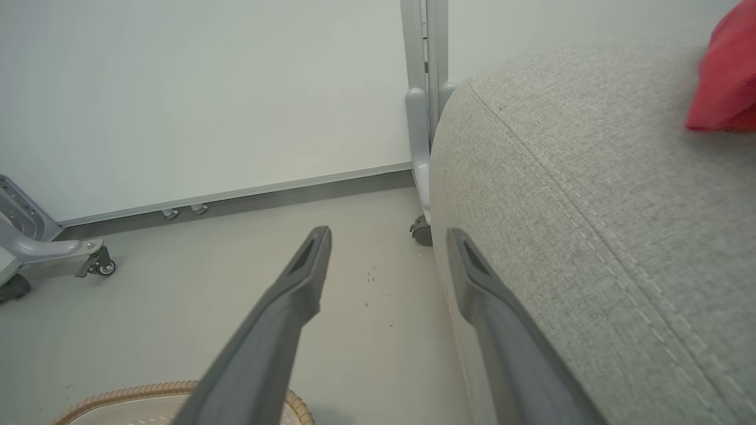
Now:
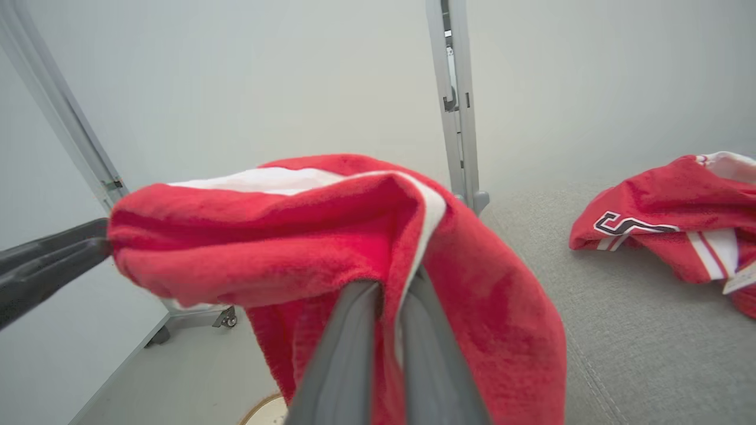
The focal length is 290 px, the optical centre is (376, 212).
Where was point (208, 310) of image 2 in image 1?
[71, 253]
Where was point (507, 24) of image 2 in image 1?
out of view
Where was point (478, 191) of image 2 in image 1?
[446, 85]
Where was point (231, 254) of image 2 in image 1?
out of view
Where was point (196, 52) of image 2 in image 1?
out of view
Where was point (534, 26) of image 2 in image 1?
out of view
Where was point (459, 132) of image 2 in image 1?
out of view
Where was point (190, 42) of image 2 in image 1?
out of view
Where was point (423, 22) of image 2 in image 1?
out of view
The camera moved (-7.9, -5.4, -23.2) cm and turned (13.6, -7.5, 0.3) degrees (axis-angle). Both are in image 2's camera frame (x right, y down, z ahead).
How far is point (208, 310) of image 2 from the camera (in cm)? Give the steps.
Match in image 1: (71, 253)
Lens distortion: too large to triangulate
Estimated depth ≈ 88.9 cm
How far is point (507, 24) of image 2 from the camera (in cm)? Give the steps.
Match in image 1: out of view, so can't triangulate
Estimated depth ≈ 63.2 cm
